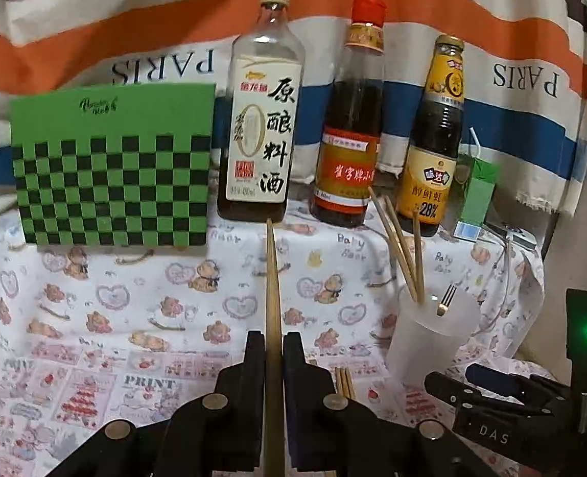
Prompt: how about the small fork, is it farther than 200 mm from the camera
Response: Yes

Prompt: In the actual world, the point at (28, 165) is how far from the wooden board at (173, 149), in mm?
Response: Not found

